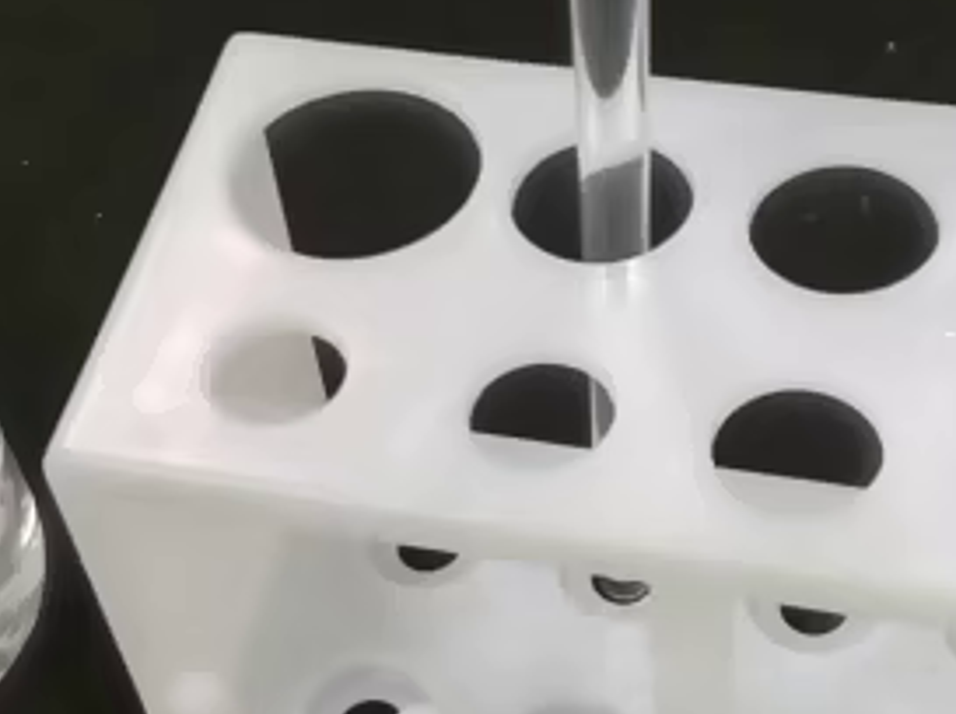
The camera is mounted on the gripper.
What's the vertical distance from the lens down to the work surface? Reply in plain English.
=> The lens's height over the work surface is 27.4 cm.
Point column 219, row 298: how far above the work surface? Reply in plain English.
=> Relative to the work surface, the height of point column 219, row 298 is 8.9 cm.
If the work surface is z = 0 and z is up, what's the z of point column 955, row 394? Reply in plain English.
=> Point column 955, row 394 is 8.8 cm above the work surface.
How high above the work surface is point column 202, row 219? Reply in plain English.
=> Point column 202, row 219 is 8.9 cm above the work surface.
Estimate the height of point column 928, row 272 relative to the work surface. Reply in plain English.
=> Relative to the work surface, the height of point column 928, row 272 is 8.8 cm.
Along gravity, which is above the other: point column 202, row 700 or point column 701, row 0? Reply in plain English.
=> The one that's higher is point column 202, row 700.
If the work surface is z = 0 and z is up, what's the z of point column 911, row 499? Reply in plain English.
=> Point column 911, row 499 is 8.8 cm above the work surface.
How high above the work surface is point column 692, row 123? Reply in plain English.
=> Relative to the work surface, the height of point column 692, row 123 is 8.8 cm.
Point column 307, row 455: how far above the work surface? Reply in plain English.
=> Relative to the work surface, the height of point column 307, row 455 is 8.8 cm.
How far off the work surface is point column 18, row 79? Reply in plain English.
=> Relative to the work surface, the height of point column 18, row 79 is 0.0 cm.
